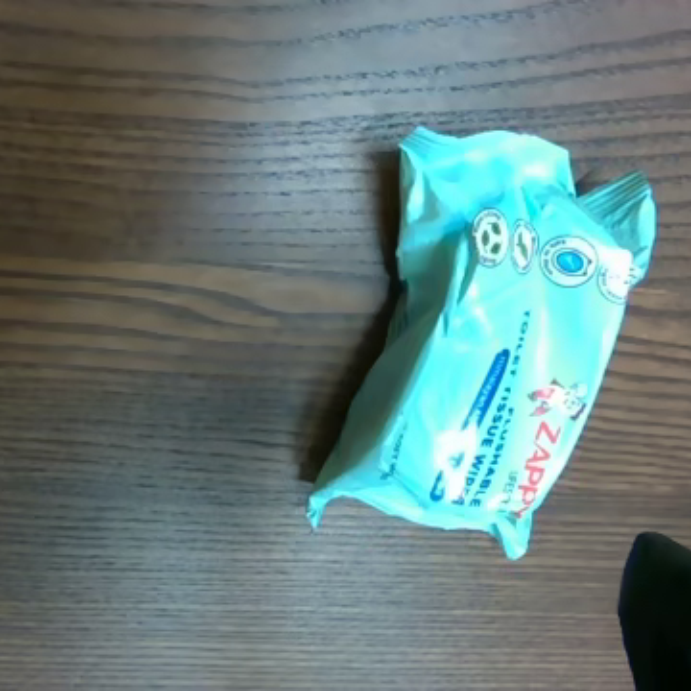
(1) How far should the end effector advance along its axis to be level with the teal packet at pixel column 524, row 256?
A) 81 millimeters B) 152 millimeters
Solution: A) 81 millimeters
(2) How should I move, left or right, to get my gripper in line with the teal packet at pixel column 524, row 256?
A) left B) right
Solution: B) right
